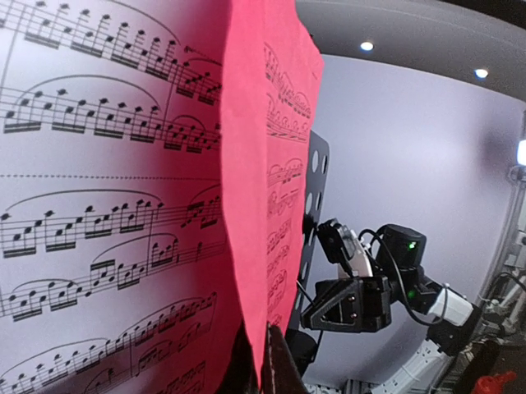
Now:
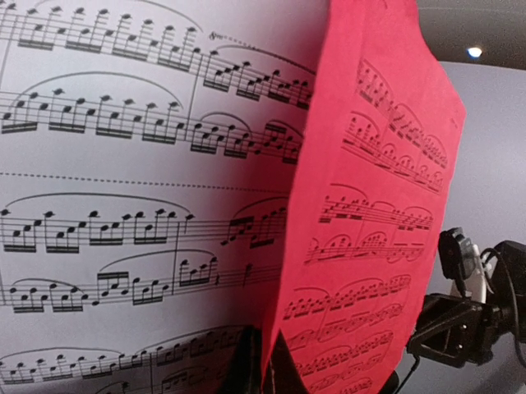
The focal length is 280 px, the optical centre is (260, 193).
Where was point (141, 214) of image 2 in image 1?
[126, 205]
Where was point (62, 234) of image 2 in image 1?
[60, 231]
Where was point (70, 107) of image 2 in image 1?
[72, 108]
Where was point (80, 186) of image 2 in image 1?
[79, 184]
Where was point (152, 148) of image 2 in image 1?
[137, 147]
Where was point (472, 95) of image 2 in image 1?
[361, 87]
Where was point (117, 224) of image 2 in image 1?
[108, 216]
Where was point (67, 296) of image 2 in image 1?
[64, 292]
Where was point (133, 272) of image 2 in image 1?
[118, 259]
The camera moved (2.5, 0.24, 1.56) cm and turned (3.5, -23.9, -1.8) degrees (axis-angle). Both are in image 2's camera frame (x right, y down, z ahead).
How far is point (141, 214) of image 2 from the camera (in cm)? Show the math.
Match in image 1: (126, 205)
Lens distortion: too large to triangulate
Depth by eye ≈ 6.7 cm
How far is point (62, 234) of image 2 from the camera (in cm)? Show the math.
Match in image 1: (60, 231)
Lens distortion: too large to triangulate
Depth by eye ≈ 5.5 cm
